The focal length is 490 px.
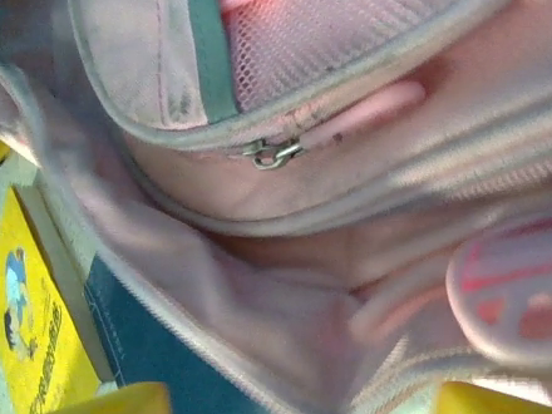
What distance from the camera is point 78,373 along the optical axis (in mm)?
307

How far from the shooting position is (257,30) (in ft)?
0.421

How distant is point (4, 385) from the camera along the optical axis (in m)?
0.455

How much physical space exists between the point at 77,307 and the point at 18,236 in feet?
0.360

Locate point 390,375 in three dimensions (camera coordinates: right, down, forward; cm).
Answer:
(2.6, 3.8, 10.8)

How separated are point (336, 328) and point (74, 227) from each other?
0.291 metres

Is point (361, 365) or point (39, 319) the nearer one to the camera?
point (361, 365)

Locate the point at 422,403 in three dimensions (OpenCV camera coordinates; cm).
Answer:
(4.9, 6.5, 15.9)

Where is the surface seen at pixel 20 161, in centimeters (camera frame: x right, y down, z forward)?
(-23.5, -4.2, 46.1)

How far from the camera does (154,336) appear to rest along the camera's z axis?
263mm

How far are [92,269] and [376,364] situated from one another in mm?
254

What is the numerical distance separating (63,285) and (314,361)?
0.270 m

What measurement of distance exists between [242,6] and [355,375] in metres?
0.099

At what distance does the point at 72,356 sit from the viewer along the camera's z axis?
0.314 m

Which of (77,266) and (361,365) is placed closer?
(361,365)

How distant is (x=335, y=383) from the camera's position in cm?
11.5

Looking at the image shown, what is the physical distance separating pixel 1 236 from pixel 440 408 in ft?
1.414

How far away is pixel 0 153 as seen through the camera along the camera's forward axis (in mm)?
239

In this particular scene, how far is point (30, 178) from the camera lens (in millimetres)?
438

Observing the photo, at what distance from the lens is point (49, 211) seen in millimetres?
402
